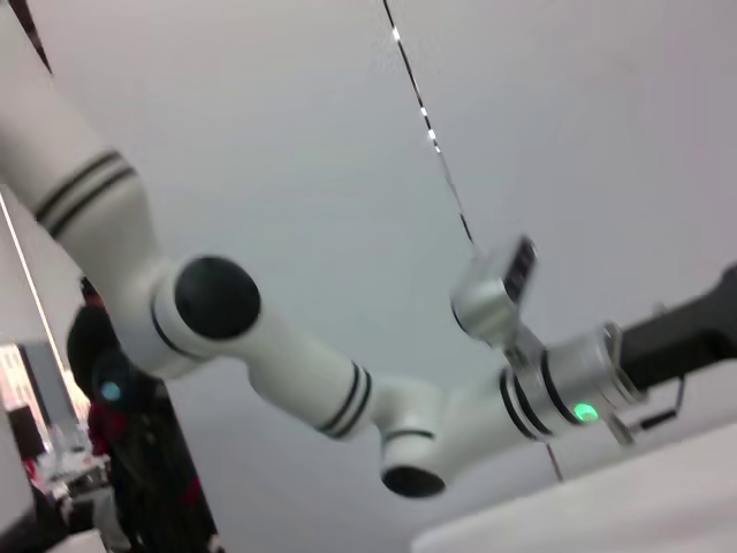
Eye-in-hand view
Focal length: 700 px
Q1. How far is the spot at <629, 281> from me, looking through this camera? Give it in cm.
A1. Approximately 83.9 centimetres

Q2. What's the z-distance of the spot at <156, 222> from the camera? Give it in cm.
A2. Approximately 86.0 centimetres

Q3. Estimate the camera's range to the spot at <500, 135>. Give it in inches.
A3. Approximately 32.9 inches

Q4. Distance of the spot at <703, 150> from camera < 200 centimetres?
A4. Yes

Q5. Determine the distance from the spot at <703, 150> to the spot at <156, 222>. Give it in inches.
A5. Approximately 26.0 inches

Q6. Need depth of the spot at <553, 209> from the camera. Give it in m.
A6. Approximately 0.838 metres

